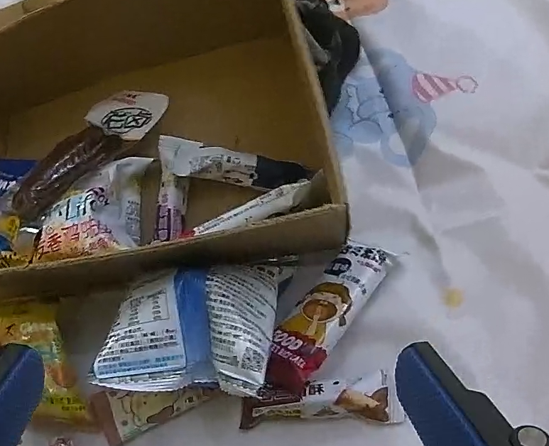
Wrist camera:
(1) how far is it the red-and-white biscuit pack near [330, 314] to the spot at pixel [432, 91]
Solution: 7.4 in
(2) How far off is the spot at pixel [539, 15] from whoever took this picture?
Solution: 11.5 in
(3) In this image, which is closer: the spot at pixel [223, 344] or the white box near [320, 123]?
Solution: I'd need a view that shows the white box, and this one doesn't.
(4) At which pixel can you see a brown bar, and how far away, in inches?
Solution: [323, 403], 7.9 in
